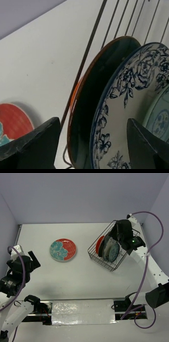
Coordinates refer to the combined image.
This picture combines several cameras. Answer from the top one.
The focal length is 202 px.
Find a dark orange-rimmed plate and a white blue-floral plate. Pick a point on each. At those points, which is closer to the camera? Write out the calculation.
Dark orange-rimmed plate: pixel (91, 114), depth ≈ 24.0 cm
White blue-floral plate: pixel (131, 109), depth ≈ 28.6 cm
Compare the depths: 24.0 < 28.6
Closer to the camera: dark orange-rimmed plate
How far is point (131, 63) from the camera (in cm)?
25.0
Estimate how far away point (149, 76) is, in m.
0.301
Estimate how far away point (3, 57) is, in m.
0.573
